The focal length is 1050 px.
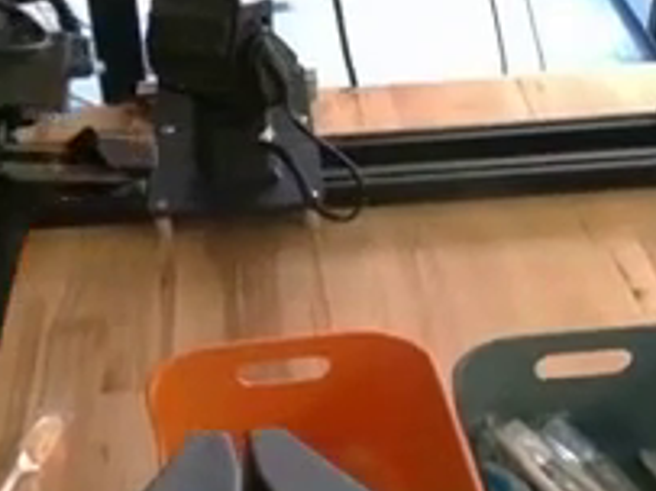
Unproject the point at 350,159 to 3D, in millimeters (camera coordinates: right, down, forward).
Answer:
(14, -66, 827)

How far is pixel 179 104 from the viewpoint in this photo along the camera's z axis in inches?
31.48

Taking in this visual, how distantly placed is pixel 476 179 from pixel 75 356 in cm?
32.2

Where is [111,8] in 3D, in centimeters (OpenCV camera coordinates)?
(-25.6, -27.9, 121.5)

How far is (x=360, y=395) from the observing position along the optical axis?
1.857ft

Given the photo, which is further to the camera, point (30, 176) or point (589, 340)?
point (589, 340)

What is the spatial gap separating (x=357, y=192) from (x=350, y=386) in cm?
24.8

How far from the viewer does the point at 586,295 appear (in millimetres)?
700

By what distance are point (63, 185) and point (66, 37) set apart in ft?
0.249

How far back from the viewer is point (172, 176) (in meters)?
0.782

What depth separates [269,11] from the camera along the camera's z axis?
71.3 centimetres

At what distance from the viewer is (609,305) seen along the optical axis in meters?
0.694

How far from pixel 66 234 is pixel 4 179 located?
33.3cm

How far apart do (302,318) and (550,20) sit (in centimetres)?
245.1

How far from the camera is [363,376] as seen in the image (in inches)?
22.08

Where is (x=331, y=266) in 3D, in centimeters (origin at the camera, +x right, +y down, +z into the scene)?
(-0.1, 1.5, 72.9)

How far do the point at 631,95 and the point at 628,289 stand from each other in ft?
0.803

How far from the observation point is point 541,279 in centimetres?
71.6

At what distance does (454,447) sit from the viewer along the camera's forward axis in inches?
19.64
